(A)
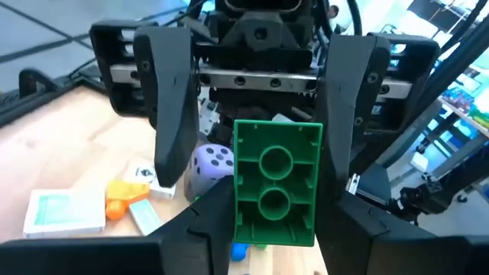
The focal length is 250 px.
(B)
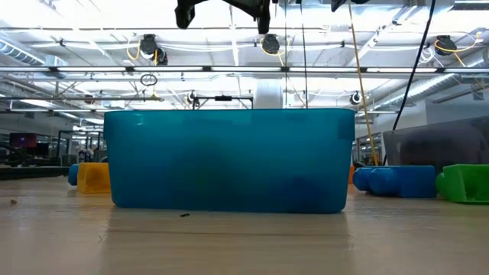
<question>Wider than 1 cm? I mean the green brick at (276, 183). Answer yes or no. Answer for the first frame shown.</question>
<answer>yes</answer>
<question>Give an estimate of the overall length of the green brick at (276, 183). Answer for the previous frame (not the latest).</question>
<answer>It's about 4.6 cm long.</answer>
